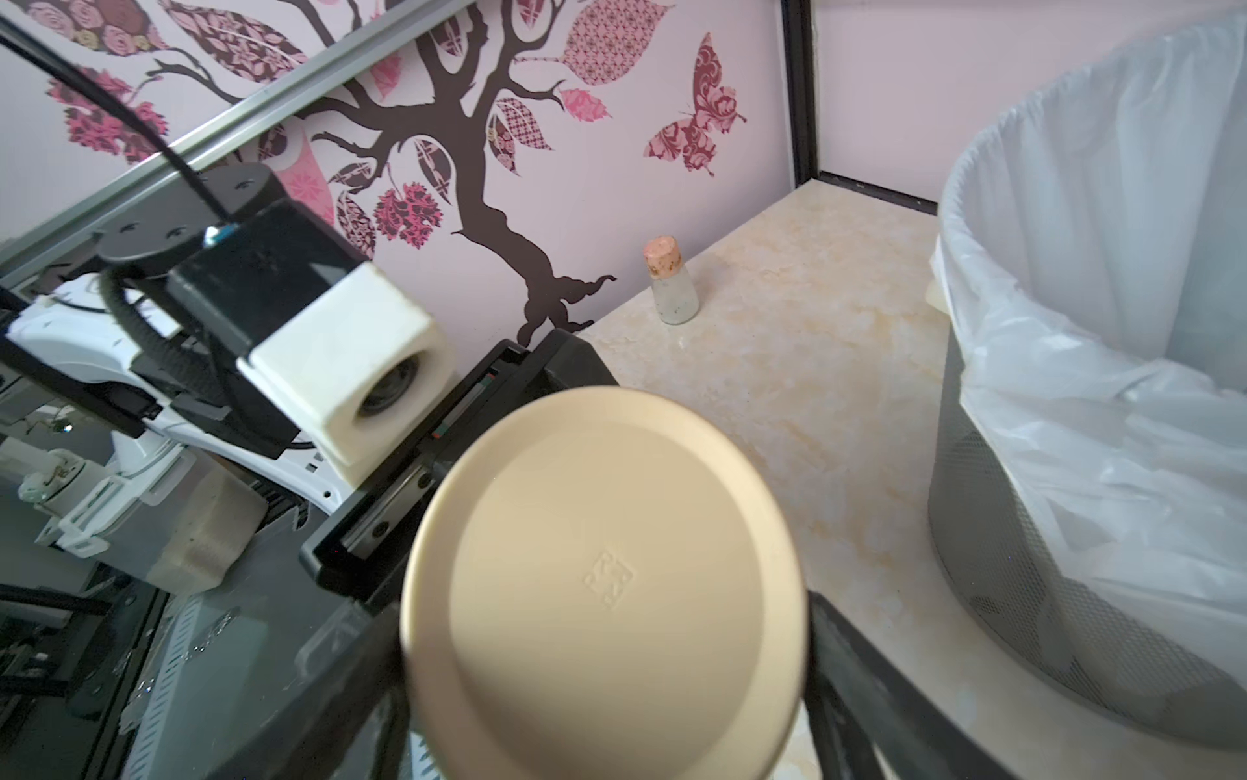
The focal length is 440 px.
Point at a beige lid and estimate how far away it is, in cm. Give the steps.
Position in the image: (604, 589)
Edges: (404, 583), (803, 583)
Apparent size = 803 − 404 = 399 px
Physical size ≈ 8.4 cm
Depth = focal length × physical size / apparent size = 440 × 8.4 / 399 = 9.3 cm
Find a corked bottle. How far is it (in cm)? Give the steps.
Position in the image: (677, 304)
Edges: (656, 239), (683, 322)
Apparent size = √((683 − 656)² + (322 − 239)²) = 87 px
Physical size ≈ 12.0 cm
Depth = focal length × physical size / apparent size = 440 × 12.0 / 87 = 60.7 cm
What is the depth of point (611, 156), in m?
0.67
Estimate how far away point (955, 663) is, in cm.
31.3
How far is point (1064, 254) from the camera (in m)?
0.25
